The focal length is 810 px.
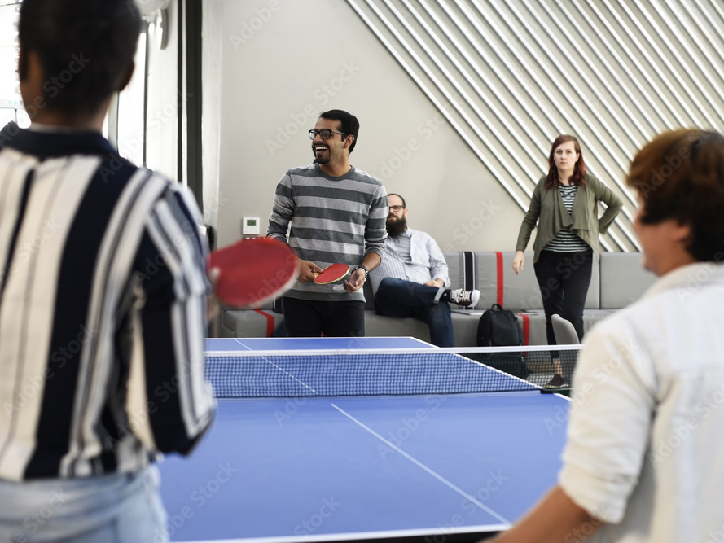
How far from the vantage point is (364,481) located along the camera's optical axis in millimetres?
1935

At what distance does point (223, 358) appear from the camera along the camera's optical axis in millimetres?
3393

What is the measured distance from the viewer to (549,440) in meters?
2.35

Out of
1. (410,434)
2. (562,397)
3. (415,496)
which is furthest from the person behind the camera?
(562,397)

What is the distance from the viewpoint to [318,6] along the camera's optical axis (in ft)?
23.1

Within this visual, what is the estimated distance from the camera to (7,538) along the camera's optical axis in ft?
3.13

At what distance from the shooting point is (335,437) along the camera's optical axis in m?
2.35

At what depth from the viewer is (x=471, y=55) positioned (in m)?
7.39

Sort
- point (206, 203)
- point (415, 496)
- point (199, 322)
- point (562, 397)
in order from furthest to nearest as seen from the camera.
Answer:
point (206, 203) → point (562, 397) → point (415, 496) → point (199, 322)

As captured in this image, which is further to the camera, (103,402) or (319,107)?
(319,107)

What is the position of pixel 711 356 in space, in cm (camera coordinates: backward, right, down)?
(-102, 44, 11)

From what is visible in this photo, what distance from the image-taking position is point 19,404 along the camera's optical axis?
3.10 feet

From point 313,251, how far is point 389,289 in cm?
250

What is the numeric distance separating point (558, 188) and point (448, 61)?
239 cm

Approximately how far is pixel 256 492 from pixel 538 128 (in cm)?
631

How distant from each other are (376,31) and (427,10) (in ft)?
1.69

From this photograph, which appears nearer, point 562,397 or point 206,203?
point 562,397

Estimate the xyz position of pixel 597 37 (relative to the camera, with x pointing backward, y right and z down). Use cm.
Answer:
(-771, 225, -223)

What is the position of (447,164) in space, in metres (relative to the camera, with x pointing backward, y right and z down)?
(-7.40, 0.78, -0.99)

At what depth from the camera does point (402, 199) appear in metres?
6.79

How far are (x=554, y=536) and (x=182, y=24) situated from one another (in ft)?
22.7

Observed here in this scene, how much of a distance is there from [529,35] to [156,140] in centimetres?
393
